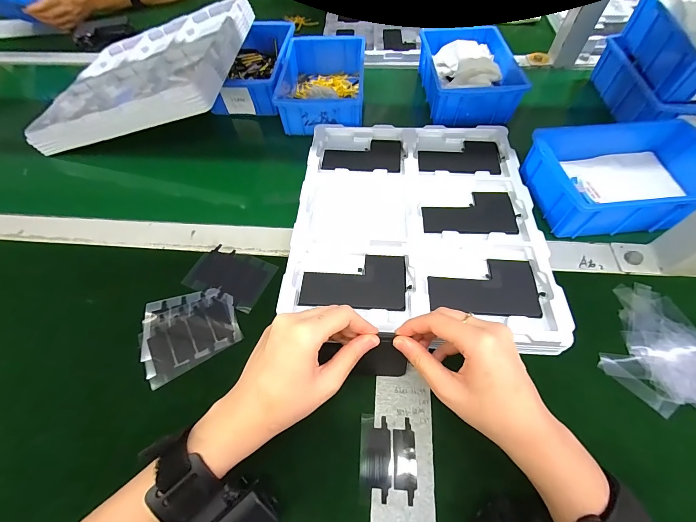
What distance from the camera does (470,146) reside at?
43.5cm

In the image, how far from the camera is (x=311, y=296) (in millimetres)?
313

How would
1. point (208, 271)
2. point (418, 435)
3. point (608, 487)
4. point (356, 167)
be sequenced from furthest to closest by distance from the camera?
1. point (356, 167)
2. point (208, 271)
3. point (418, 435)
4. point (608, 487)

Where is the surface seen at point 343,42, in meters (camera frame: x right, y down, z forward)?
(-0.008, -0.387, 0.544)

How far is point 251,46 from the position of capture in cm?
59.7

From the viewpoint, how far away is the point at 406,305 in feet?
1.000

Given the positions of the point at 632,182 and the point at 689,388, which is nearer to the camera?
the point at 689,388

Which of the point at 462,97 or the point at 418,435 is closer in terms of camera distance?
the point at 418,435

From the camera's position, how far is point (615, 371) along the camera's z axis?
28.9 centimetres

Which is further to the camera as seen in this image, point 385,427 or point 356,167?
point 356,167

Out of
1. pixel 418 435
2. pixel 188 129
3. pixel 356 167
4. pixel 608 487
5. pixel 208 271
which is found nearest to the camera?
pixel 608 487

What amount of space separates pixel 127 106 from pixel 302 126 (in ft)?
0.776

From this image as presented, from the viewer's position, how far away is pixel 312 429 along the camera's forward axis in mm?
272

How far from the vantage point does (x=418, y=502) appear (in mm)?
243

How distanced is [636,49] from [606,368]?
491 millimetres

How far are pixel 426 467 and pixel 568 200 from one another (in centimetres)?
30.8

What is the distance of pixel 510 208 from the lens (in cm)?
37.1

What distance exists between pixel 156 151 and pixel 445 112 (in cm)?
47.0

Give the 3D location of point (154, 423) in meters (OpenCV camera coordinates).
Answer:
(-0.178, 0.149, 0.284)

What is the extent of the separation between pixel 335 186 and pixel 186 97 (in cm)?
21.6

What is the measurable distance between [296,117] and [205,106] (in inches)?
5.00

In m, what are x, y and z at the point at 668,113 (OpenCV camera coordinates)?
(0.428, -0.197, 0.410)

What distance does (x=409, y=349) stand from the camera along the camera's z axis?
0.788 feet
